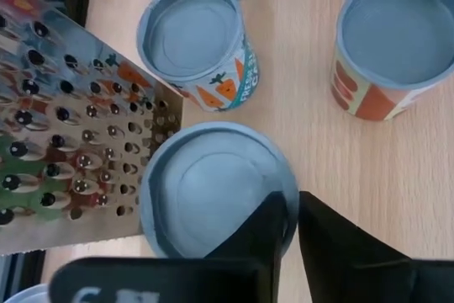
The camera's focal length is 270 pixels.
The distance separating the can at [405, 38] from the fingertips is 10.2 cm.
